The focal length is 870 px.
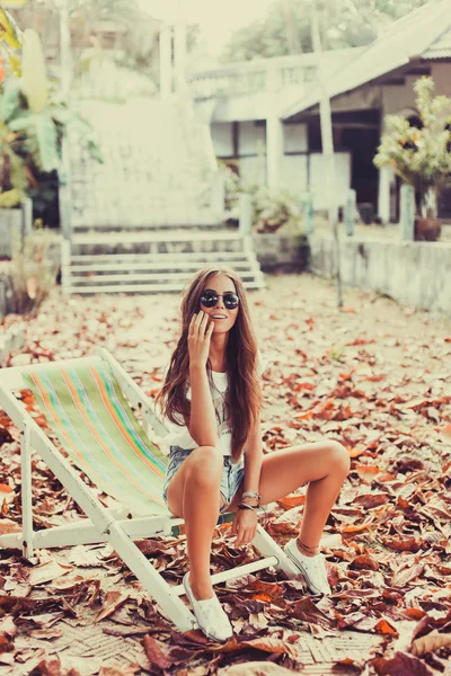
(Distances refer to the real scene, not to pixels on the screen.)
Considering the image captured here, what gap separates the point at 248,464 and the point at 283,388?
2877 millimetres

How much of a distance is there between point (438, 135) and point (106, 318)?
399 cm

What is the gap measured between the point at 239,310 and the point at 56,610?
103 centimetres

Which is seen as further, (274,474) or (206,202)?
(206,202)

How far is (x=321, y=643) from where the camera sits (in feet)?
7.64

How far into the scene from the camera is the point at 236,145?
57.2 ft

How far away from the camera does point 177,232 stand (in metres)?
13.1

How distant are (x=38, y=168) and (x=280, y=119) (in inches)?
177

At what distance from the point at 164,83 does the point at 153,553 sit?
17.4 meters

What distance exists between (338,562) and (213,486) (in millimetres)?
802

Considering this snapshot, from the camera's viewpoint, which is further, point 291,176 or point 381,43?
point 291,176

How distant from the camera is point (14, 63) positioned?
131 inches

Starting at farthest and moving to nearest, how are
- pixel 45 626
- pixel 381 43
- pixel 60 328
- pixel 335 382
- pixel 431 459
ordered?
pixel 381 43 → pixel 60 328 → pixel 335 382 → pixel 431 459 → pixel 45 626

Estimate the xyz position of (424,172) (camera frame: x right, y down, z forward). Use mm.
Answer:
(2146, -1782, 9414)

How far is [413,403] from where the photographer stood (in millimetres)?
4859

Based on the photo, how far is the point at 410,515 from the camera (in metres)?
3.26

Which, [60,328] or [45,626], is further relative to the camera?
[60,328]

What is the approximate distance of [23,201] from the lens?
12.5m

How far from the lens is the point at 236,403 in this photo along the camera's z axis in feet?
8.57

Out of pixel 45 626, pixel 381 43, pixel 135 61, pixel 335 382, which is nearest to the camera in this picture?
pixel 45 626

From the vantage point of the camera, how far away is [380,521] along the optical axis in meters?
3.24

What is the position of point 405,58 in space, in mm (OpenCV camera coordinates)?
(2133, -3323, 10352)

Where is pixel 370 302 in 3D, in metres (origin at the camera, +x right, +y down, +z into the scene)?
(1.61, -0.40, 9.72)
